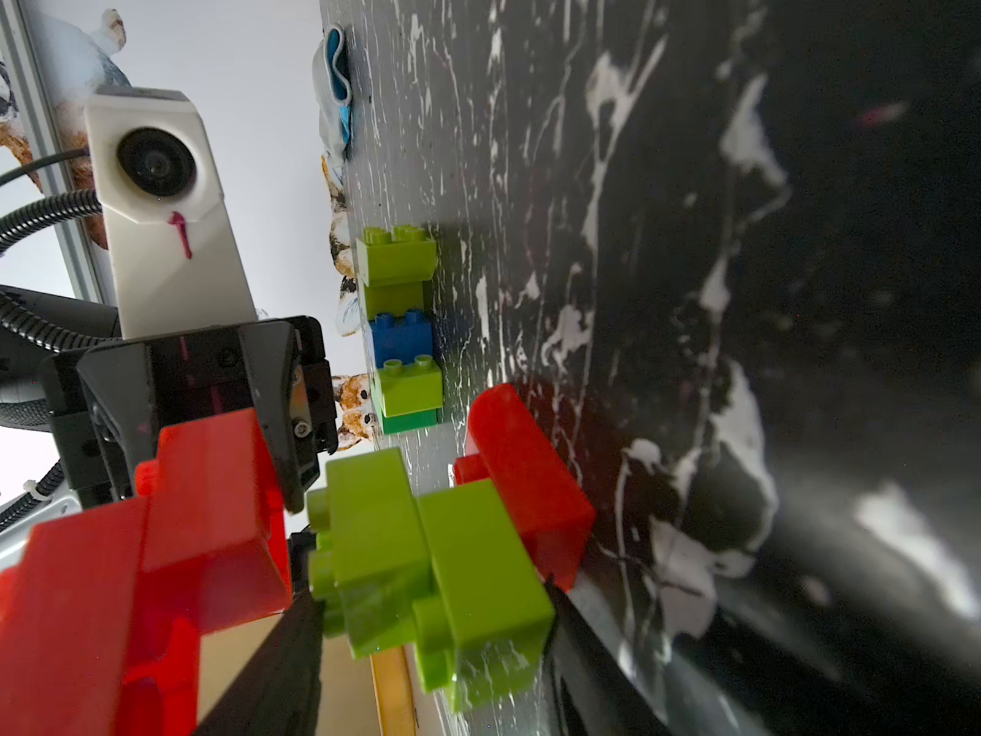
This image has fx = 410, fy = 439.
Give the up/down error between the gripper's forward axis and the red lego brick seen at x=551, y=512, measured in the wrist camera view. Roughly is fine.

Up by 0.02 m

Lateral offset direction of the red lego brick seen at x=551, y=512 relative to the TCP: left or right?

Right

